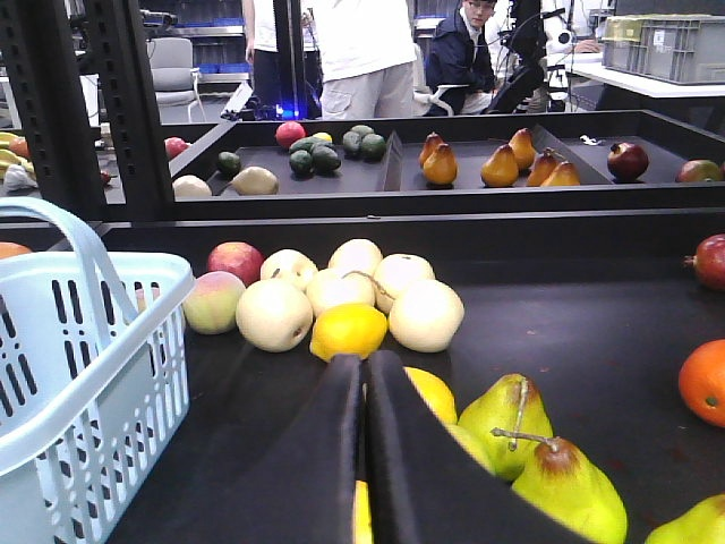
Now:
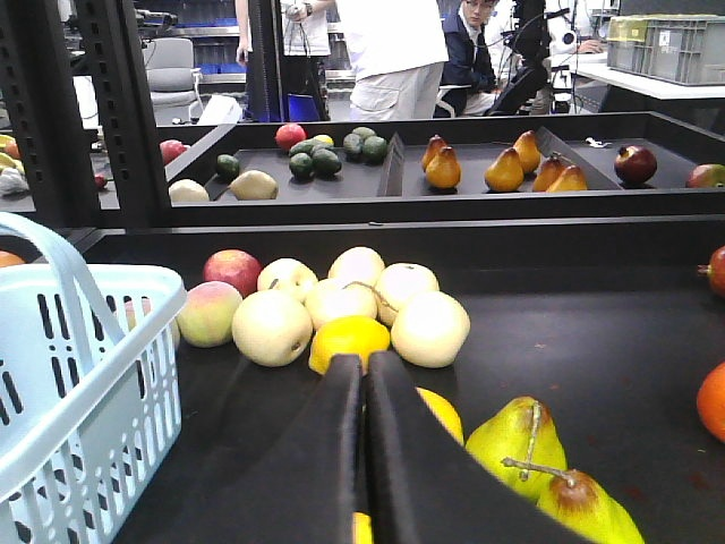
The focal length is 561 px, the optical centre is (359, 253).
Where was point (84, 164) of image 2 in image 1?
[90, 161]
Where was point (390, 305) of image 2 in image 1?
[387, 293]
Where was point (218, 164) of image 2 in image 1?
[219, 161]
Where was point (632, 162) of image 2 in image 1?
[624, 158]
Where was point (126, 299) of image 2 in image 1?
[136, 286]
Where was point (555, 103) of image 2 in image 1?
[551, 102]
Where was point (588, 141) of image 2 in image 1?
[582, 138]
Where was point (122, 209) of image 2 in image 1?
[128, 203]
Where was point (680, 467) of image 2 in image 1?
[661, 442]
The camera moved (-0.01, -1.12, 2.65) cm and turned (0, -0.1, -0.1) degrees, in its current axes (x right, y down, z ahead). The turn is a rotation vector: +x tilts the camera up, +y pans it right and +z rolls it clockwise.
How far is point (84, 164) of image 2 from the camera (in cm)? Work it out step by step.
In image 1: (90, 161)
Lens distortion: small
With the camera's turn undone = (90, 161) rotated by (0, 0.1, 0.1) degrees = (91, 161)
Parallax in x = 91 − 84 = 7 px, too small to triangulate
Estimated depth ≈ 89.2 cm
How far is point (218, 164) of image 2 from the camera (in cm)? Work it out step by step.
In image 1: (219, 161)
Lens distortion: small
With the camera's turn undone = (219, 161) rotated by (0, 0.1, 0.1) degrees = (220, 161)
Parallax in y = 161 − 164 = -3 px, too small to triangulate
Estimated depth ≈ 129.6 cm
